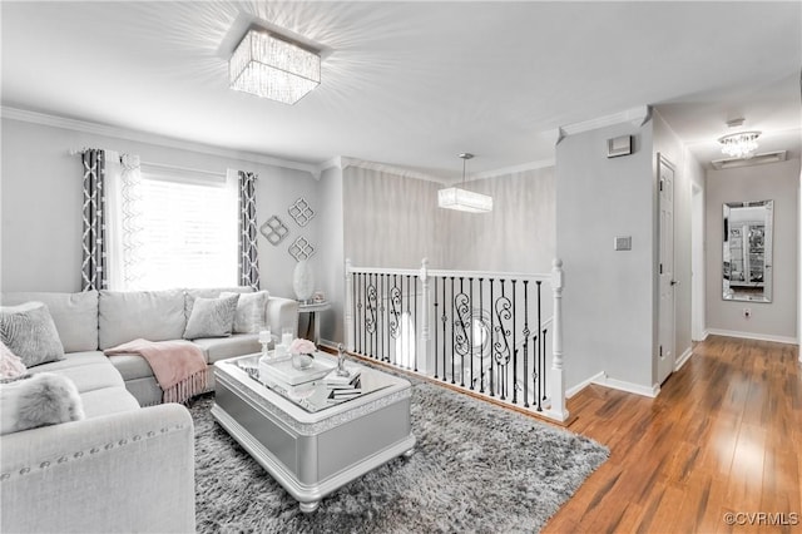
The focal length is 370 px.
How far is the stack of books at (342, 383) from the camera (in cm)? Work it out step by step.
Opposite edges: (327, 385), (361, 385)
True size ≈ 20.0 cm
Apparent size = 361 − 327 = 34 px
Depth = focal length × true size ÷ apparent size = 370 × 20.0 ÷ 34 = 217.6 cm
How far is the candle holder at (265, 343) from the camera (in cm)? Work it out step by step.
Opposite edges: (265, 329), (265, 358)
True size ≈ 21.1 cm
Apparent size = 358 − 329 = 29 px
Depth = focal length × true size ÷ apparent size = 370 × 21.1 ÷ 29 = 269.2 cm
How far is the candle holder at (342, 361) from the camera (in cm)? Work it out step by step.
Opposite edges: (339, 344), (344, 376)
True size ≈ 20.3 cm
Apparent size = √((344 − 339)² + (376 − 344)²) = 32 px
Depth = focal length × true size ÷ apparent size = 370 × 20.3 ÷ 32 = 234.7 cm
